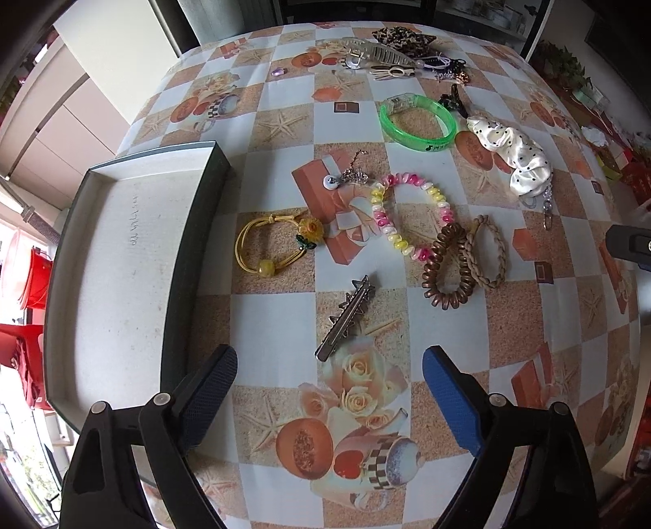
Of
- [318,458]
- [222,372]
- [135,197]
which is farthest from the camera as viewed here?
[135,197]

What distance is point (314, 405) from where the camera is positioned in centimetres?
15.6

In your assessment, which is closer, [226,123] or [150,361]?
[150,361]

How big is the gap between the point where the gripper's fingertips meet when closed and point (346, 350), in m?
0.04

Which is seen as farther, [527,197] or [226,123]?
[226,123]

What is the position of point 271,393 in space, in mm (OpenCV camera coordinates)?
(-40, 80, 159)

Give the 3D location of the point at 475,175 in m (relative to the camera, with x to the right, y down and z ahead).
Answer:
(0.135, -0.095, 0.188)

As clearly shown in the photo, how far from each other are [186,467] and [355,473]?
14.8 centimetres

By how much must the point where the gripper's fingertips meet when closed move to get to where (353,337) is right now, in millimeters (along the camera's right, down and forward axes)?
(17, 6, 36)

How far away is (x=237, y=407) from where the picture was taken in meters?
0.16

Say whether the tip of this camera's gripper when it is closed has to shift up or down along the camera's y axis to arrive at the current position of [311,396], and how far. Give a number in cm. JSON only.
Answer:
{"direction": "down", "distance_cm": 4.6}

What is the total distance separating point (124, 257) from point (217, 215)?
109mm

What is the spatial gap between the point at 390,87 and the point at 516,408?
12.20 inches

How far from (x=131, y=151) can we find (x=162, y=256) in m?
0.20

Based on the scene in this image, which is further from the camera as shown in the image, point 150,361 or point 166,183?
point 166,183

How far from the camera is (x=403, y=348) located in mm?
161

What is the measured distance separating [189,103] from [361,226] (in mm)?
296

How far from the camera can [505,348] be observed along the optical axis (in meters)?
0.15

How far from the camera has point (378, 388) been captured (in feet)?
0.51

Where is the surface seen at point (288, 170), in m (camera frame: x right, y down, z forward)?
(-0.034, -0.092, 0.199)

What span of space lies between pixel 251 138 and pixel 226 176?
50mm

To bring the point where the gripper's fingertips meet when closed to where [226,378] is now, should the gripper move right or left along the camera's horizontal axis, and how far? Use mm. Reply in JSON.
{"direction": "left", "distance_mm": 43}

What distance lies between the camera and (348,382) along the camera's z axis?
6.24 inches

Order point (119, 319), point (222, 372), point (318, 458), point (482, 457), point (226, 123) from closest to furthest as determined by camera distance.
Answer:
point (482, 457), point (222, 372), point (318, 458), point (119, 319), point (226, 123)

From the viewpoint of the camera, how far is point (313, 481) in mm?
141

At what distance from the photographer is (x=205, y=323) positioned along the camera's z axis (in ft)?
0.57

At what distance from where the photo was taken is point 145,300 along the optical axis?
175 mm
